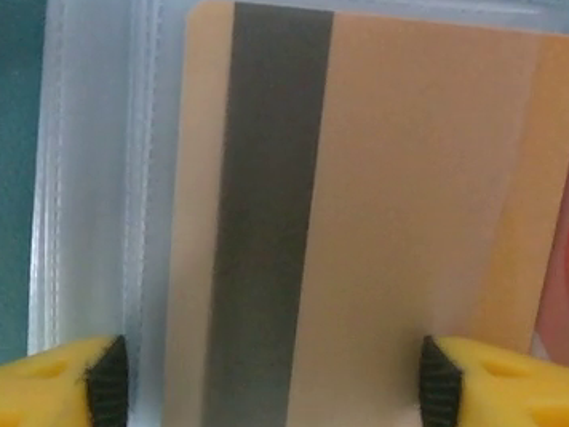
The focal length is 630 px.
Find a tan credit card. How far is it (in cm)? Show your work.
Position in the image: (374, 162)
Opposite edges: (172, 251), (541, 279)
Size in pixels = sqrt((541 - 172)^2 + (279 - 251)^2) = 370 px
Physical size: about 5.3 cm
Depth = focal length * physical size / size in pixels = 630 * 5.3 / 370 = 9.0 cm
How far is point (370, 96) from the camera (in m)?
0.081
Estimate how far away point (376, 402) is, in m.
0.091
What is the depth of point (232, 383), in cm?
8.7
